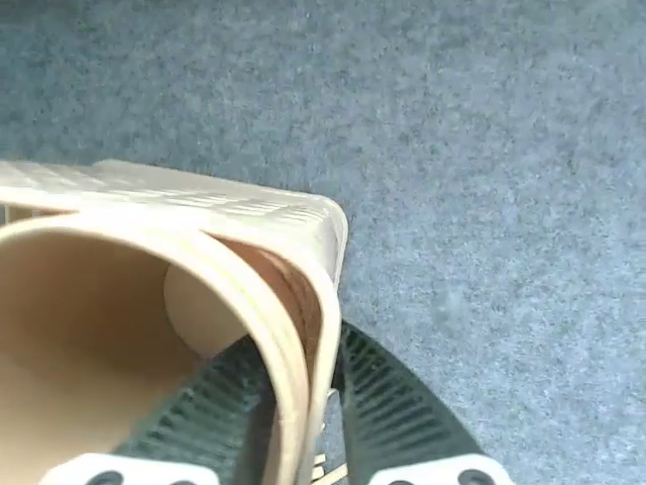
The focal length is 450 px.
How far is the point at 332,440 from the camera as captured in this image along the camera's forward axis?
254 mm

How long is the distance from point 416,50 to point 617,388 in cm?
21.9

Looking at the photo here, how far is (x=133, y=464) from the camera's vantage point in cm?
7.4

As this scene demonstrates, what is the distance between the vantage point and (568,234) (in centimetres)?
25.5

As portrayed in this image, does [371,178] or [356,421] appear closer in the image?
[356,421]

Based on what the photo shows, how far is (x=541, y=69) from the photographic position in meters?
0.259

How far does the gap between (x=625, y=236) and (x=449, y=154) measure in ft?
0.352

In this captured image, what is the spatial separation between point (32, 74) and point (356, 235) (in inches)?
8.29

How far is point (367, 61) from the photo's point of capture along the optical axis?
26.1 cm

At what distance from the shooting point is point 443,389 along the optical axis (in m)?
0.253

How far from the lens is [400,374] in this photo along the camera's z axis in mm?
102

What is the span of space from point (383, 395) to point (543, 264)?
0.628 ft

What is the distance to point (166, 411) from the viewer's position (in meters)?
0.088

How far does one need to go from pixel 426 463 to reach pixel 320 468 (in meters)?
0.195

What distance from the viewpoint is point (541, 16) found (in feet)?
0.854

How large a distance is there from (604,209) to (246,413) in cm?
24.0

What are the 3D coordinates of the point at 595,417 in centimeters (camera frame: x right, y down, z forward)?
(14.3, 9.6, 25.0)

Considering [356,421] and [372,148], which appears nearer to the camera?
[356,421]

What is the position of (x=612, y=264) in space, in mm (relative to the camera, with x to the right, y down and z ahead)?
(154, 12, 254)

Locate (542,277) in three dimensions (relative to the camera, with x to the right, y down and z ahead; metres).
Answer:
(0.115, 0.019, 0.254)

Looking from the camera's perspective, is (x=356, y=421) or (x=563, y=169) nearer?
(x=356, y=421)
